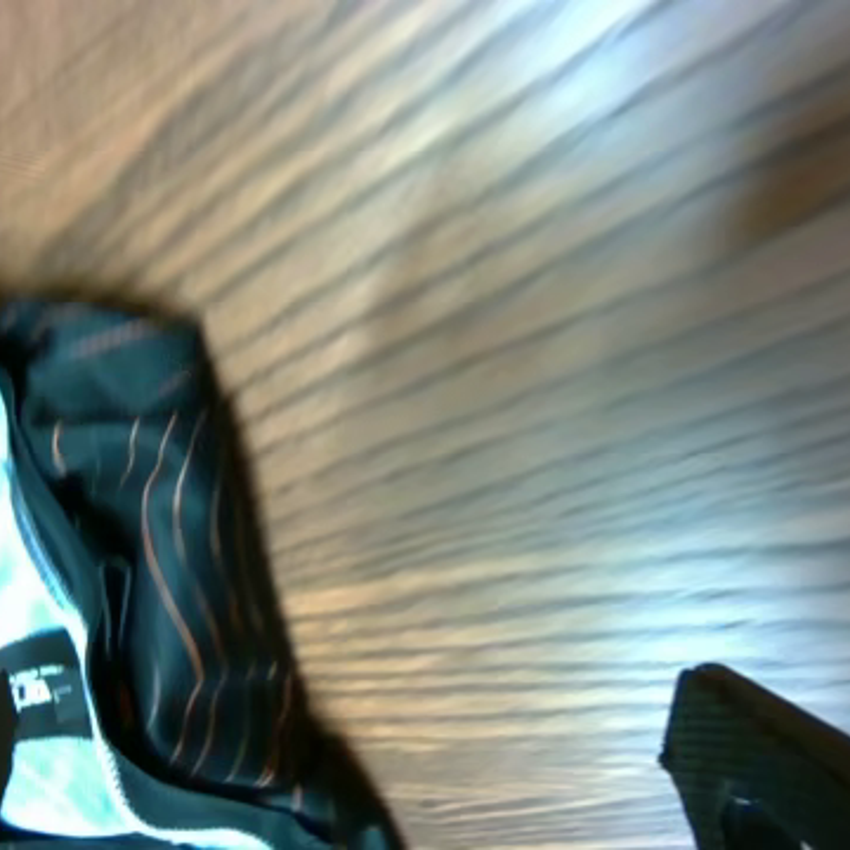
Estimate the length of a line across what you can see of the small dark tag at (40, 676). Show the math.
Physical size ~ 2.8 cm
Opposite edges: (28, 638), (59, 734)
Size in the image = sqrt((59 - 28)**2 + (734 - 638)**2) = 101 px
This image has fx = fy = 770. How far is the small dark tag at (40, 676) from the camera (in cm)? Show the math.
Depth = focal length * physical size / size in the image = 770 * 2.8 / 101 = 21.3 cm
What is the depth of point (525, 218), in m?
0.141
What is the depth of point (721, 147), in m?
0.124
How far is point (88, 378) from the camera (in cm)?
18.5
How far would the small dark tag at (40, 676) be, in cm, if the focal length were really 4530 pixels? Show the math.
Depth = focal length * physical size / size in the image = 4530 * 2.8 / 101 = 125.6 cm
